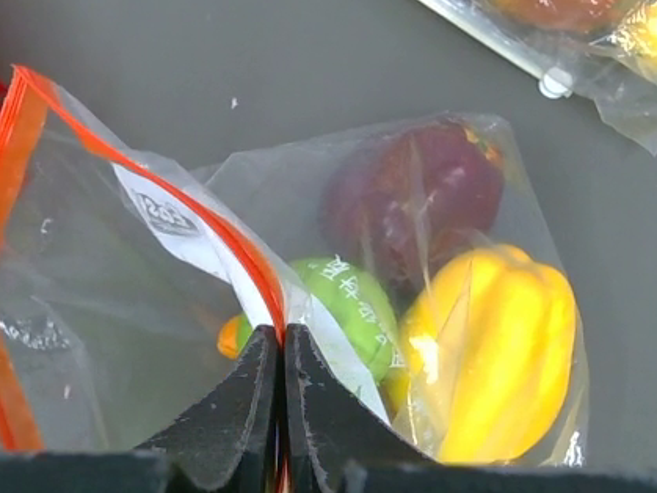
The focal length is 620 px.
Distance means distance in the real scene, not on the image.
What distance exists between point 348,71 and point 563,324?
188 millimetres

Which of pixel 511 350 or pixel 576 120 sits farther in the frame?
pixel 576 120

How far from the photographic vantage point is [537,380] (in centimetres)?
25.5

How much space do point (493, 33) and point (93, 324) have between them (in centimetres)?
27.5

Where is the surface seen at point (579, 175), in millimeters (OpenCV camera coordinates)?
(138, -39, 346)

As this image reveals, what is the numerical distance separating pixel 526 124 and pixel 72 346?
27.9cm

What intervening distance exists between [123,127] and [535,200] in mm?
238

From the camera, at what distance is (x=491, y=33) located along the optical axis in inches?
13.84

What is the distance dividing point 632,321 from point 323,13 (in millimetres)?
245

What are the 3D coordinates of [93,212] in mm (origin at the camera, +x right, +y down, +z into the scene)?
(-133, -19, 341)

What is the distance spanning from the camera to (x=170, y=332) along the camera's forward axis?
1.071 feet

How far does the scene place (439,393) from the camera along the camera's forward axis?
0.811 feet

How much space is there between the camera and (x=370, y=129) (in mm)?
353

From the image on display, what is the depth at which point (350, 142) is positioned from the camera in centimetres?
35.0

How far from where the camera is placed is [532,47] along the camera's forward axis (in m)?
0.350

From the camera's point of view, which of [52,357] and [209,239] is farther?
[52,357]

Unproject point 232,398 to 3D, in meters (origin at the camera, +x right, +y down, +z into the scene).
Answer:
(-0.015, 0.024, 0.096)

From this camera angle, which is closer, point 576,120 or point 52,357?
point 52,357

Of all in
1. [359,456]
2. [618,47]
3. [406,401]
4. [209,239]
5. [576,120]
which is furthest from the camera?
[576,120]

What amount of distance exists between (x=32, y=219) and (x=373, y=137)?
19.9 cm

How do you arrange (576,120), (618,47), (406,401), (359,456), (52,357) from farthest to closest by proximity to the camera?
1. (576,120)
2. (52,357)
3. (618,47)
4. (406,401)
5. (359,456)

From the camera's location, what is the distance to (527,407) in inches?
10.01

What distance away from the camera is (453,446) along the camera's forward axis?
244mm
